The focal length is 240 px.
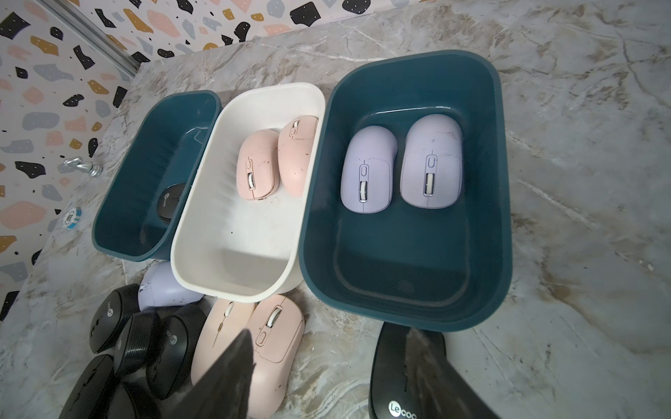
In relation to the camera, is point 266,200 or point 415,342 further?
point 266,200

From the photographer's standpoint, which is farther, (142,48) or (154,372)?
(142,48)

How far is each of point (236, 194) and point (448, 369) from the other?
0.332 meters

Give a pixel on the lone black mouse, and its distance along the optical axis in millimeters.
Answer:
(395, 381), 190 millimeters

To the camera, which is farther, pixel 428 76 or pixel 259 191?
pixel 259 191

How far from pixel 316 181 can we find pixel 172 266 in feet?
0.595

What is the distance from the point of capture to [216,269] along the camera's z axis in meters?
0.300

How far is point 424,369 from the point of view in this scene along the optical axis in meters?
0.078

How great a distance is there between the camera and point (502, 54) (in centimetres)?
28.5

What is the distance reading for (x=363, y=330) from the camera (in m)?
0.236

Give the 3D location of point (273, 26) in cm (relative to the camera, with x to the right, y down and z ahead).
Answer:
(-11.6, -34.6, 47.6)

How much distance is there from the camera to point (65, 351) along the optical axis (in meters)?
0.362

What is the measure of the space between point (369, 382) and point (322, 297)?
9.9 centimetres

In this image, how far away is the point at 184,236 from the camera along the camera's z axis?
0.279 metres

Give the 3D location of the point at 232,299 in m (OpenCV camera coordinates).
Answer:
(-0.092, 0.080, 0.220)

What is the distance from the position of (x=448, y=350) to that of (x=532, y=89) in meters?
0.274

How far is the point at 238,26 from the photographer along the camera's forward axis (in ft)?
1.610

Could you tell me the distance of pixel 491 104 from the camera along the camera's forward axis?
20.8cm
